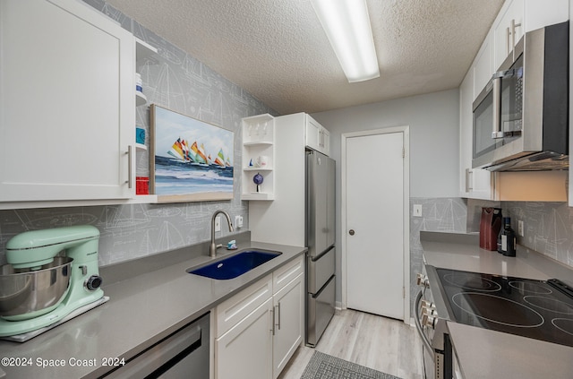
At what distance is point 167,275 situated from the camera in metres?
1.38

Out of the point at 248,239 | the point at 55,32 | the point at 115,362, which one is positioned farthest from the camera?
the point at 248,239

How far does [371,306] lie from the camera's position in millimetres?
2615

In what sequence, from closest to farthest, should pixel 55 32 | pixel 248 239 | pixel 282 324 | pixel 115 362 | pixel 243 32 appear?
pixel 115 362 < pixel 55 32 < pixel 243 32 < pixel 282 324 < pixel 248 239

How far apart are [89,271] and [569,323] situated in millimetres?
1904

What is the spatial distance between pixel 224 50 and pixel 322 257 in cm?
196

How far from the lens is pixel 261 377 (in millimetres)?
1460

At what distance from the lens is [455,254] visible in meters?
1.82

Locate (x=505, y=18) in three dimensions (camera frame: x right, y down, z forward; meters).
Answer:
(1.11, -0.87, 1.19)

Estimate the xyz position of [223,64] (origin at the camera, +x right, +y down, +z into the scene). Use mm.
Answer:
(-500, -985, 1849)

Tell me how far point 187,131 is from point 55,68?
2.77 feet

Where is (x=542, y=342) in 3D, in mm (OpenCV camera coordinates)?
(809, 484, 739)

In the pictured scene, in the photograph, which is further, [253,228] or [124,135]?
[253,228]

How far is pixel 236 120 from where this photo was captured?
220 centimetres

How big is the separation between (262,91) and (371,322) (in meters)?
2.66

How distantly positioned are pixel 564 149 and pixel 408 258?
1914mm

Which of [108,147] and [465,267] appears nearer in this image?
[108,147]

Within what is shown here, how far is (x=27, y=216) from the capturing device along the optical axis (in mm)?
995

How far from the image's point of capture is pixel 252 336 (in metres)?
1.39

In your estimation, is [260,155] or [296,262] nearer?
[296,262]

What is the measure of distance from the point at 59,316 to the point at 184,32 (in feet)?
5.23

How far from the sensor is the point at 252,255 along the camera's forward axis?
204cm

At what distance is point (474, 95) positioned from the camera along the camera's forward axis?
1.74m
